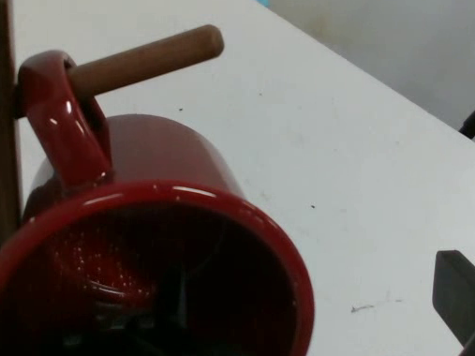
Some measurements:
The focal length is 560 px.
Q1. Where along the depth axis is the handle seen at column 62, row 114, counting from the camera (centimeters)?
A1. 15.6 cm

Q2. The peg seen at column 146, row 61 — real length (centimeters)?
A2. 4.5 cm

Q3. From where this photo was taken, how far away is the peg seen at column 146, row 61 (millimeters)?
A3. 154 mm

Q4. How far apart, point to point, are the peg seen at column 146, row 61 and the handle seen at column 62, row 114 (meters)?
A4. 0.027 m

